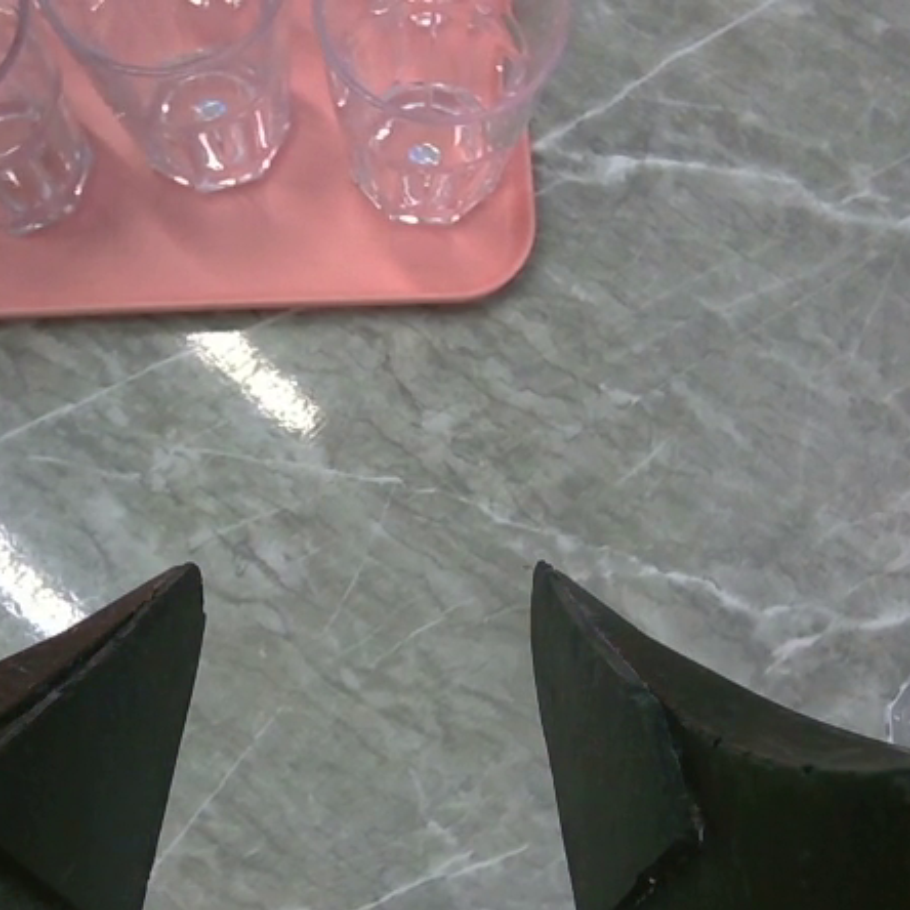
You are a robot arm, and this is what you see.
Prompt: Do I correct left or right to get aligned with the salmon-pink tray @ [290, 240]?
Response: Left!

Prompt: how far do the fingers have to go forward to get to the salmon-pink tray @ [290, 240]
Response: Around 21.6 cm forward.

